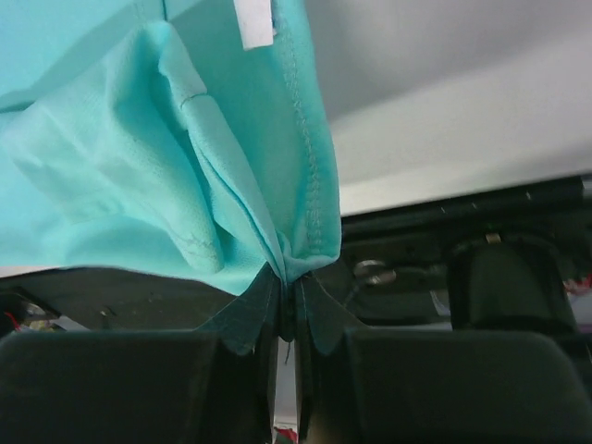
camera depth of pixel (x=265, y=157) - 15.9cm
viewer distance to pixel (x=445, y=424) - 2.8cm
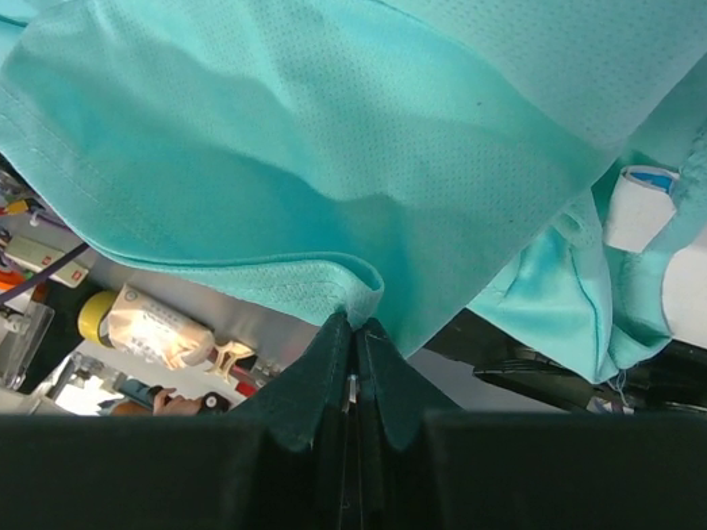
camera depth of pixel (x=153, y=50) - 16.6cm
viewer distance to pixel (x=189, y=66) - 16.3cm
